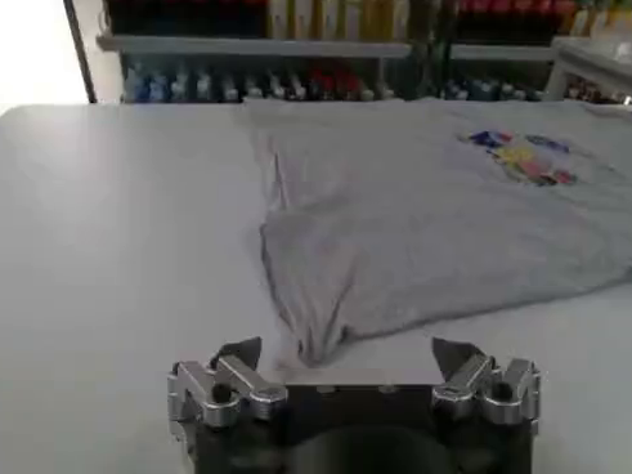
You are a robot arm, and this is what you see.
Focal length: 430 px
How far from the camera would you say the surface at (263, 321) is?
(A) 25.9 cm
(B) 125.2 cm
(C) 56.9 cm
A
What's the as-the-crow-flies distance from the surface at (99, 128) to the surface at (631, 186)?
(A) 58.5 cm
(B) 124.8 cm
A
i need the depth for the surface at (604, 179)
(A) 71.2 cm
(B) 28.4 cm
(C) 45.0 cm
C
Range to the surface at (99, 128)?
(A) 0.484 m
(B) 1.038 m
A
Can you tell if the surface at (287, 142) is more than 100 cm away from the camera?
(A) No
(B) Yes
A
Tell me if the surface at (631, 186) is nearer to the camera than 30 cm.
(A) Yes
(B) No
B
